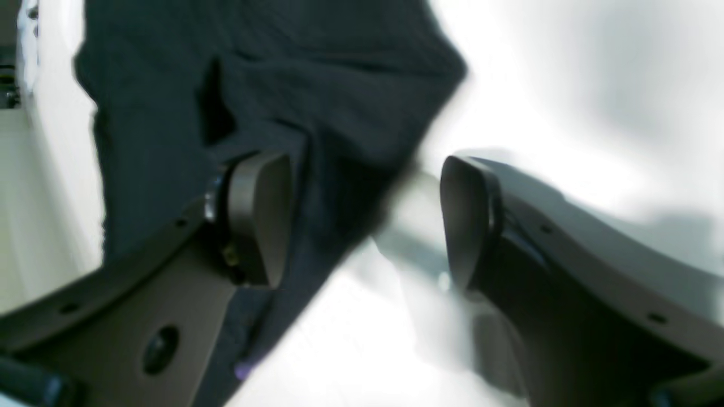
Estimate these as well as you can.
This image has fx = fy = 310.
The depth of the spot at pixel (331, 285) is 17.0 cm.
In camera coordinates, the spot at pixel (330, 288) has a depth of 17.2 cm.
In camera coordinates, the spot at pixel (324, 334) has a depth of 19.0 cm.
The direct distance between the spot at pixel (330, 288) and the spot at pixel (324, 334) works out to 3.9 cm.
